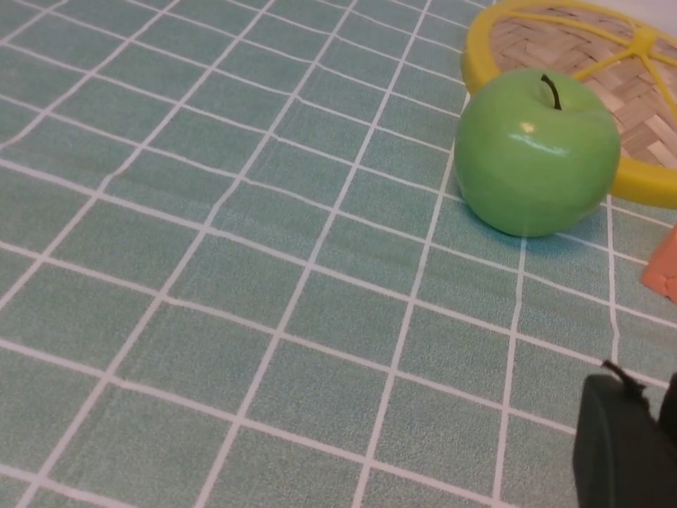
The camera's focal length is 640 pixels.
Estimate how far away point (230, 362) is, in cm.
24.0
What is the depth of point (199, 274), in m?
0.263
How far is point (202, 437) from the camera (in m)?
0.218
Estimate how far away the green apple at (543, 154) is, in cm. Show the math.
Real size ~ 7.6 cm
Opposite edges: (456, 139), (617, 168)
Size in the image = sqrt((617 - 456)**2 + (168 - 139)**2) = 164 px
Depth = focal length * real size / size in the image = 640 * 7.6 / 164 = 29.7 cm
